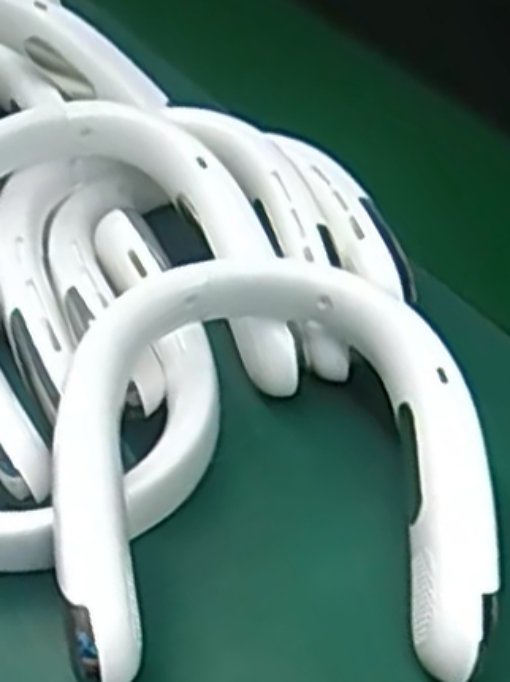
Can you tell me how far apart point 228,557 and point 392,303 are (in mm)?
149

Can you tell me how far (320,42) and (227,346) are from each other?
973 mm

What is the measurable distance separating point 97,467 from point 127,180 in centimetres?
27.7

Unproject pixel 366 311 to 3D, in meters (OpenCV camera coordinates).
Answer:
(0.055, -0.014, 0.528)

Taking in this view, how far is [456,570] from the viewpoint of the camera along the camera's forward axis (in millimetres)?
447

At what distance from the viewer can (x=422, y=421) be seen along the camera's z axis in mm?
489

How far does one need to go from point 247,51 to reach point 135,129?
0.965 meters

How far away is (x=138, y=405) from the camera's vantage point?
1.801ft

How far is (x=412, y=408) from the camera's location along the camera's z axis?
494mm

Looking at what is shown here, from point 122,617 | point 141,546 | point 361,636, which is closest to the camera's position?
point 122,617

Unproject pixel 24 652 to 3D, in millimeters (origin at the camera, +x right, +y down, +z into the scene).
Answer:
(-108, 146, 476)

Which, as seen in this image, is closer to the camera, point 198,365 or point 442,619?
point 442,619

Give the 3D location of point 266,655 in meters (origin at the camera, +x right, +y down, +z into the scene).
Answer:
(0.005, 0.144, 0.475)

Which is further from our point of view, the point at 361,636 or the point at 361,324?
the point at 361,324

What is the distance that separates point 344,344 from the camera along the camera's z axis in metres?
0.551

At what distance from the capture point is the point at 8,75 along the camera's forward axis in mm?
784

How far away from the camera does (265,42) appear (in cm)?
149.8

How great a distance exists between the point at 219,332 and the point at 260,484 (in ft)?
0.280

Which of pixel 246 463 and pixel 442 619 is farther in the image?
pixel 246 463

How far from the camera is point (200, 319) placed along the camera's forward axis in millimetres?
537

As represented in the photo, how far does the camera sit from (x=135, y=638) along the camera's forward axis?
1.409ft

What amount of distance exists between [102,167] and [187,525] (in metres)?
0.252

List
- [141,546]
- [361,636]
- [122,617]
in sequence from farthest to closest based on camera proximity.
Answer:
[141,546] > [361,636] > [122,617]
